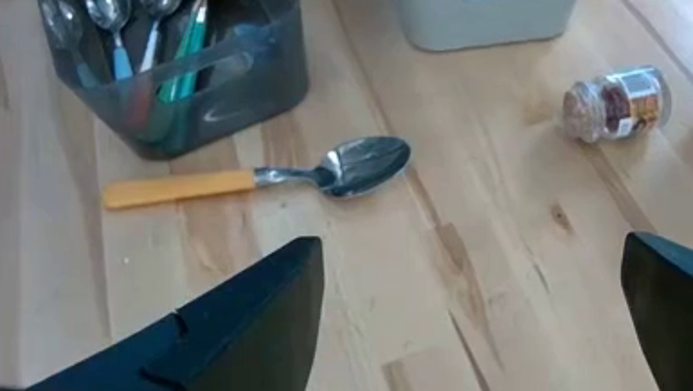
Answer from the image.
the depth at the spot at (605, 58)?
Answer: 39.5cm
Depth estimate for the spot at (598, 87), please.
Answer: 33.6cm
What's the range from the camera to the spot at (186, 236)?
Answer: 36.4cm
Of the two, the spot at (119, 339) and the spot at (470, 17), which one is farther back?
Answer: the spot at (470, 17)
